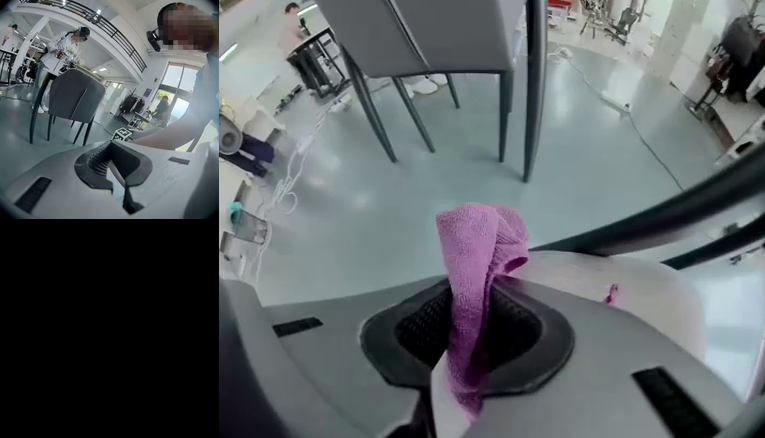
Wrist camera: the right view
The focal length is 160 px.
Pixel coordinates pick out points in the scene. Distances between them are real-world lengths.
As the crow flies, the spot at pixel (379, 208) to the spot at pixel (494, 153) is 57.7 cm.
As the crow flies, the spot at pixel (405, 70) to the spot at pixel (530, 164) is 46.6 cm.
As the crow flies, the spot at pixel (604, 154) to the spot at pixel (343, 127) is 176.9 cm.
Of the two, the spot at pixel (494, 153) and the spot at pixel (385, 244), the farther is the spot at pixel (494, 153).
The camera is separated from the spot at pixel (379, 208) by 61.6 cm.
